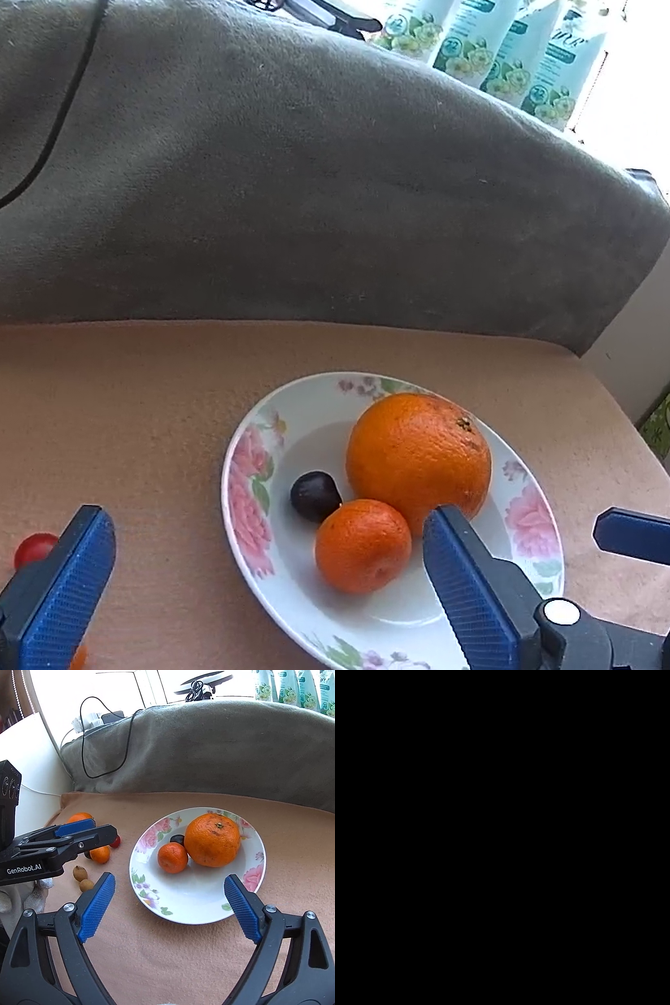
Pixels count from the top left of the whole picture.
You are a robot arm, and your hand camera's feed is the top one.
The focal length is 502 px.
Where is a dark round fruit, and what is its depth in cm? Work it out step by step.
Position in the image: (316, 496)
Opposite edges: (295, 511), (333, 480)
Size in the image = sqrt((333 - 295)^2 + (511 - 480)^2) = 49 px
Physical size: about 2.2 cm
Distance = focal length * physical size / size in the image = 502 * 2.2 / 49 = 22.5 cm
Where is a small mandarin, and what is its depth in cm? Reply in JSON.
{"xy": [363, 544], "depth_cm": 18.3}
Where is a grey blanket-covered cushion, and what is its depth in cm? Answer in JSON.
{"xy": [198, 165], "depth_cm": 20.7}
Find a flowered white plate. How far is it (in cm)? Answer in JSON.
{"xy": [251, 490], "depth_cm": 20.2}
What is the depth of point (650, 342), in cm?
50.0
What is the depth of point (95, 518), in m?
0.100
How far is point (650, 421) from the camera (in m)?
0.625
